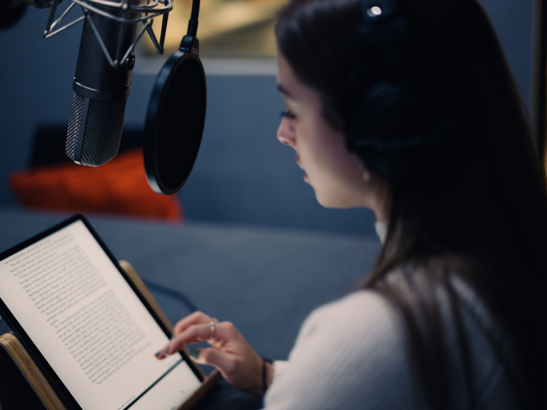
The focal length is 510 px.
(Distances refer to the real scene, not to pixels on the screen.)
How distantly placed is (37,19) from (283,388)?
2.82 metres

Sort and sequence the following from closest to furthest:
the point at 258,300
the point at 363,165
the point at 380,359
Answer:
the point at 380,359, the point at 363,165, the point at 258,300

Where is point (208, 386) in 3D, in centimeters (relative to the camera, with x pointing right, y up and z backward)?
(-9, -26, -74)

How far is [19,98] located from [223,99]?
3.98ft

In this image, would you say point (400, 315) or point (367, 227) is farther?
point (367, 227)

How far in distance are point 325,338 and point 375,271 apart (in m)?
0.09

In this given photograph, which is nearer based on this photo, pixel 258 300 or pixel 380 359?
pixel 380 359

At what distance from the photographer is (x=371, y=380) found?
42 cm

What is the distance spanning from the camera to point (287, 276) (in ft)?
3.78

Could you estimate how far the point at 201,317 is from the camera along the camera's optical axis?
733 millimetres

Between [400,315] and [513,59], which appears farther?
[513,59]

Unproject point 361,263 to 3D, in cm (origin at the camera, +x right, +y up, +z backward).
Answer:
(20, -14, -119)

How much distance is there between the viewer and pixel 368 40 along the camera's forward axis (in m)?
0.44

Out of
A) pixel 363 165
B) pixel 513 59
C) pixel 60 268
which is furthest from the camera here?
pixel 513 59

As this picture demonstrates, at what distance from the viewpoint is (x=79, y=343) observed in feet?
2.06

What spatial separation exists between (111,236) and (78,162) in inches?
34.6

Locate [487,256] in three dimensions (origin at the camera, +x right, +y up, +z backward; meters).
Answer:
(0.20, -0.05, -0.47)

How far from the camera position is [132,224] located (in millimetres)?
1480

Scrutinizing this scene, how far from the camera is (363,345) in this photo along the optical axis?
1.40 ft

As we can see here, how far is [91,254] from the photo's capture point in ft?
2.40

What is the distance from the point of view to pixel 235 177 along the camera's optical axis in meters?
2.62

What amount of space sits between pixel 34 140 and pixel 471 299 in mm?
2569

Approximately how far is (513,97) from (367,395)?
32 cm
